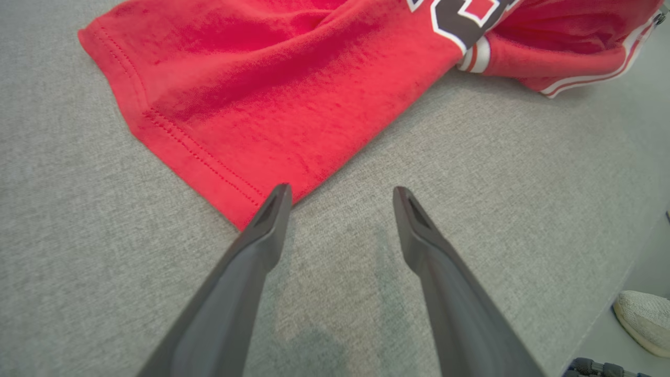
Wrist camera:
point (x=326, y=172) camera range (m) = 0.130
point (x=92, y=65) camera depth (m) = 0.143
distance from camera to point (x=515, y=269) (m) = 0.136
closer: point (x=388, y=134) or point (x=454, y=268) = point (x=454, y=268)
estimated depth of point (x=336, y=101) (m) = 0.144
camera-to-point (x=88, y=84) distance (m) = 0.136
